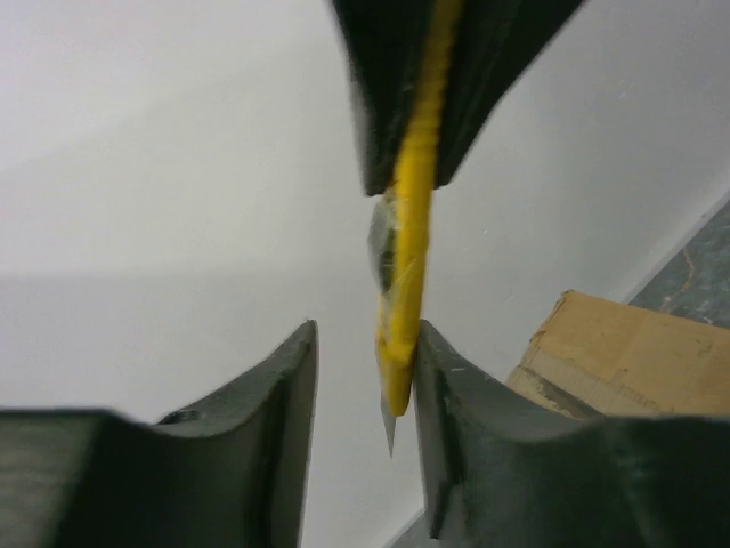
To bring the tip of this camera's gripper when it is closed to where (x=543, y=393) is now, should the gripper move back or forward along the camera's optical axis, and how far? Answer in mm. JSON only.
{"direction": "forward", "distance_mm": 179}

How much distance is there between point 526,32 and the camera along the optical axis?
7.5 cm

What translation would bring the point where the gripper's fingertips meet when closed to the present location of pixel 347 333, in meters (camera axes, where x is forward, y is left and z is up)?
(0.461, 0.032, -0.061)

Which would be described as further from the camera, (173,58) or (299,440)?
(173,58)

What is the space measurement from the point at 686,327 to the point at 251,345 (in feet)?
1.644

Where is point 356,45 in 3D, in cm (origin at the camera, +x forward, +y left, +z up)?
(7.1, 0.3, 3.7)

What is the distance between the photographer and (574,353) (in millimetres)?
325

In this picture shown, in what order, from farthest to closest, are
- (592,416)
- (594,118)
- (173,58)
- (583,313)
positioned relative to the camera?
(594,118) → (173,58) → (583,313) → (592,416)

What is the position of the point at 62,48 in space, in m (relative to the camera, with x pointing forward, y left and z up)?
(0.473, 0.331, 0.242)

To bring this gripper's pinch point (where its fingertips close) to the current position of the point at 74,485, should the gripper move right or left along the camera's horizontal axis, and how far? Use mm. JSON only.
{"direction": "left", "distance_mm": 19}

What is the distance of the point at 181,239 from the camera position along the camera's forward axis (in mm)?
556

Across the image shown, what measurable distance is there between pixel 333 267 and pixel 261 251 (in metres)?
0.094

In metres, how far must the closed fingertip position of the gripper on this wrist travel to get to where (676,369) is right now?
0.202

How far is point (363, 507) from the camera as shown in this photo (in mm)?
696

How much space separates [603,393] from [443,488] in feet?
0.771

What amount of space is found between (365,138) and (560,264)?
0.546 meters

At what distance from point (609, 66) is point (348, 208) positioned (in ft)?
1.139

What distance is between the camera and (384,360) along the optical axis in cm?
13.5

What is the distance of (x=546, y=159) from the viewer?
54.5 centimetres

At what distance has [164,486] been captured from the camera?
0.044 m

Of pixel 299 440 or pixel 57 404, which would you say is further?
pixel 57 404

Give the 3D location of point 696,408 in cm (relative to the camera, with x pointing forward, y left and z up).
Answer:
(22.7, -16.6, -6.8)

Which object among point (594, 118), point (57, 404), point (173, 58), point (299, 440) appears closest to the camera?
point (299, 440)

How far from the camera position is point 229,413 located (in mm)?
76

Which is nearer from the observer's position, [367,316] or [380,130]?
[380,130]

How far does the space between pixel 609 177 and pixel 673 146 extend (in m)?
0.082

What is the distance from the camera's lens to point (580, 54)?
1.675 ft
